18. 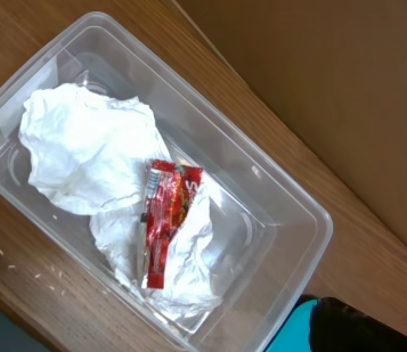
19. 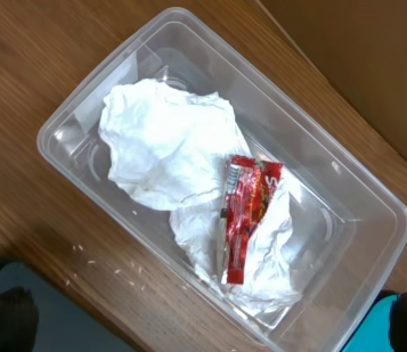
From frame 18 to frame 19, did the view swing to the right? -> no
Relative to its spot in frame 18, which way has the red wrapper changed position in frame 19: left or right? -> right
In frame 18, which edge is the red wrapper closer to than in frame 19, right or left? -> left
